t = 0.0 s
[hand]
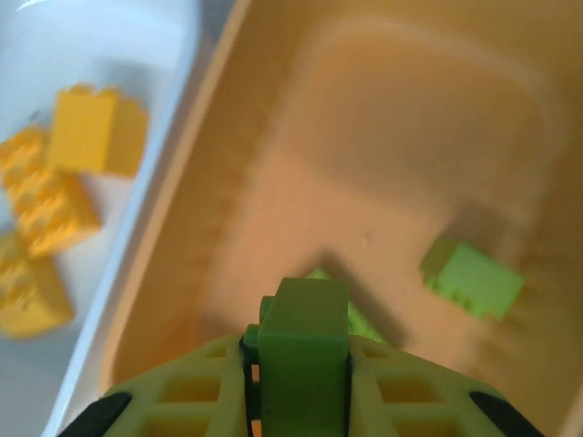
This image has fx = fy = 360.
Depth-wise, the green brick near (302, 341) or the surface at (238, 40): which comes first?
green brick near (302, 341)

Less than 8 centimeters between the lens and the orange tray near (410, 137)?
No

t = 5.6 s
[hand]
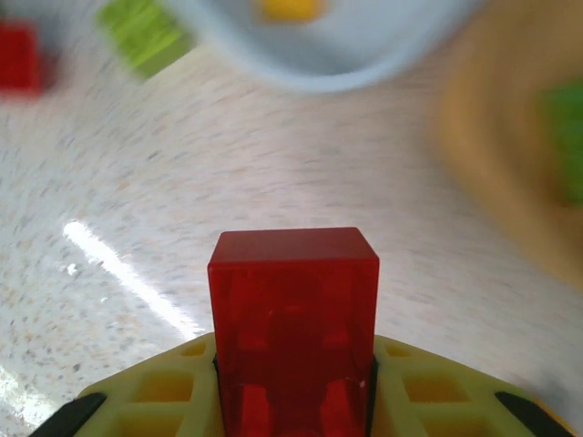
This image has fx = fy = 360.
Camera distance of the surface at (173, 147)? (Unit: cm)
19.5

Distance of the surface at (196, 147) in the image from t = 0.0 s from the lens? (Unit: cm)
13.6

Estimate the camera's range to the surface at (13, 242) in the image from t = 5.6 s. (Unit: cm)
19.9

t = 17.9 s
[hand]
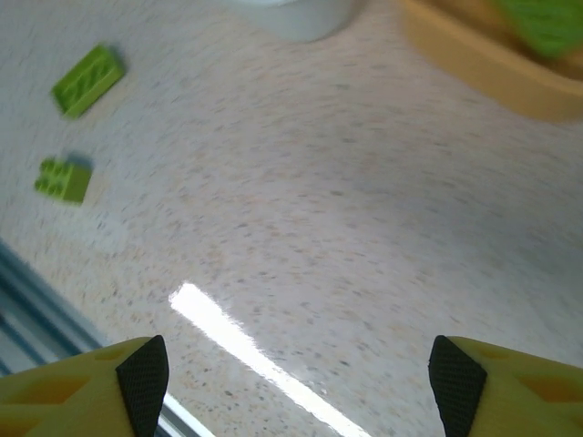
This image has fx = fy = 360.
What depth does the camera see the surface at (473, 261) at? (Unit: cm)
21.2

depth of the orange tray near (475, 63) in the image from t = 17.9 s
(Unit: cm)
18.7

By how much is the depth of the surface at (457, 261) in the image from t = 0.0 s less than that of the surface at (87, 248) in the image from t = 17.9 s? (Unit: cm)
14.5

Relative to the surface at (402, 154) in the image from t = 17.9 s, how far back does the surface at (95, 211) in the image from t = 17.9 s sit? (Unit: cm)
6.5

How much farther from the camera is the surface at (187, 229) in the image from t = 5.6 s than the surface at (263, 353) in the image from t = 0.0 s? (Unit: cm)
12.6

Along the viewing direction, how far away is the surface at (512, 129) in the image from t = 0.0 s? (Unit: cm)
17.2

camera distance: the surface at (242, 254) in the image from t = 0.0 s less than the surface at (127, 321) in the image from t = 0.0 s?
No

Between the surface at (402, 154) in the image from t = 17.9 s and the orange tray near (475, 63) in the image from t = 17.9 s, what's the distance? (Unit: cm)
6.4

